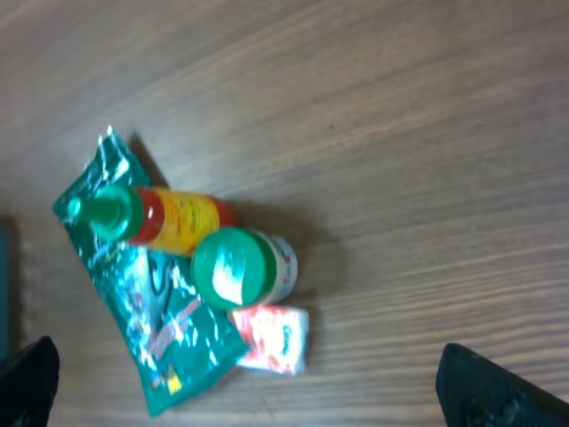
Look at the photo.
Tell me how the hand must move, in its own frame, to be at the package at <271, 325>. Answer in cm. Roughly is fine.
right 2, down 16 and forward 20
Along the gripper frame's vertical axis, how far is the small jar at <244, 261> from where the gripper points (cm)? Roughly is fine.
down 9
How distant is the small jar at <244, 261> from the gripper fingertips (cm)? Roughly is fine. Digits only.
21
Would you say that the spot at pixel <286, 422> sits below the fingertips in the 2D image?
yes
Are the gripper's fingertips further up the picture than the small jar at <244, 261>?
no
